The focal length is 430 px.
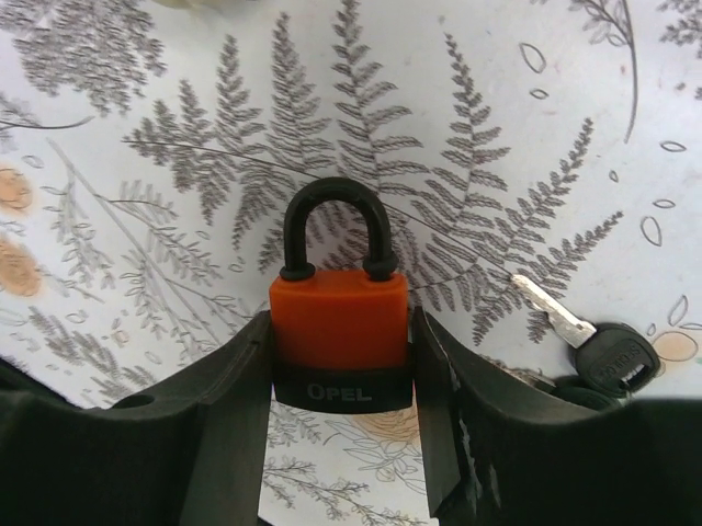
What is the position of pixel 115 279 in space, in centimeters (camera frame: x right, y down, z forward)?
(-9.7, 0.5, 17.7)

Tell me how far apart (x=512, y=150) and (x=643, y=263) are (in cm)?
5.2

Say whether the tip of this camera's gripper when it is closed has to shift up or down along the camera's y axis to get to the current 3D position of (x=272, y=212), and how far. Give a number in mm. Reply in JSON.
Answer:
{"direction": "up", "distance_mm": 38}

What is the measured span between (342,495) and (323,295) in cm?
12.8

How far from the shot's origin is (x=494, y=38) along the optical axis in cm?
11.0

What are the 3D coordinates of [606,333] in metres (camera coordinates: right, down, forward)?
(0.080, 0.021, 0.135)

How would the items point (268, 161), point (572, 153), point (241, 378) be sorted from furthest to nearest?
1. point (268, 161)
2. point (572, 153)
3. point (241, 378)

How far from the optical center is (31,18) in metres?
0.137

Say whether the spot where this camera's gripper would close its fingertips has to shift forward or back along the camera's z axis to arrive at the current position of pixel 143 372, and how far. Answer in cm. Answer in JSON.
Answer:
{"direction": "forward", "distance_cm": 4.8}

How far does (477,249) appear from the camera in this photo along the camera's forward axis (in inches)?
5.35

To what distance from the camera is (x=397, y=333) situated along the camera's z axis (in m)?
0.127

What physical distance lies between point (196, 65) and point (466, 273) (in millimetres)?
107

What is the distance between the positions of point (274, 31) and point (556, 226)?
0.099 meters

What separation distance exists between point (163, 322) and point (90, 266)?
0.038 meters

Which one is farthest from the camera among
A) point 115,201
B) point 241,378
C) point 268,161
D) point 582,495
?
point 115,201

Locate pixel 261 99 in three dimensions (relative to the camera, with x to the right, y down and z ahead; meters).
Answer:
(-0.027, -0.051, 0.131)

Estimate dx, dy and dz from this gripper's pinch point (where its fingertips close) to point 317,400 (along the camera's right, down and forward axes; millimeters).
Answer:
(-9, 22, -16)

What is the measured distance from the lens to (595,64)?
108 millimetres

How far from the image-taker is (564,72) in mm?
110

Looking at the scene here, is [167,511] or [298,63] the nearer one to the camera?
[167,511]

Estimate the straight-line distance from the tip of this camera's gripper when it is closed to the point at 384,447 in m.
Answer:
0.068

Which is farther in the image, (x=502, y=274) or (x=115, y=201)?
(x=115, y=201)

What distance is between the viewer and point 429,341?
11.5 centimetres

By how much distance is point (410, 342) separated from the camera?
0.466 feet

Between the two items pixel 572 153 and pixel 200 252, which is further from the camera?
pixel 200 252

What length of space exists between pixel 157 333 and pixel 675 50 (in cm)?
19.8

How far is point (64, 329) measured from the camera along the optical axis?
0.197 metres
